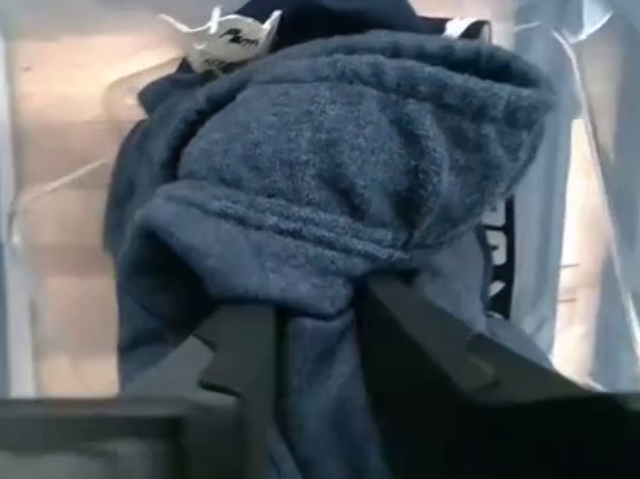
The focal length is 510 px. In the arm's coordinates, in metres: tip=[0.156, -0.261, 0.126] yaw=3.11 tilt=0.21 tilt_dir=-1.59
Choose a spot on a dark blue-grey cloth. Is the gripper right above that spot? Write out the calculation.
Dark blue-grey cloth: at (344, 154)
Going straight down, the gripper lands at: (322, 288)
Gap right in the image ≈ 0.003 m
Gap up in the image ≈ 0.029 m
Image right, in the arm's axes = (cos(yaw), sin(yaw)) = (cos(3.11), sin(3.11)) = (-1.000, 0.032)
Image up, in the arm's axes = (-sin(yaw), cos(yaw)) = (-0.032, -1.000)
Move = gap right · image right + gap up · image up = 0.003 · (-1.000, 0.032) + 0.029 · (-0.032, -1.000) = (-0.004, -0.029) m
Target = tip + move = (0.156, -0.261) + (-0.004, -0.029) = (0.152, -0.290) m
Length of the move = √((-0.004)² + (-0.029)²) = 0.029 m
Lined up (within 0.02 m)? 0.029 ≥ 0.02, so no
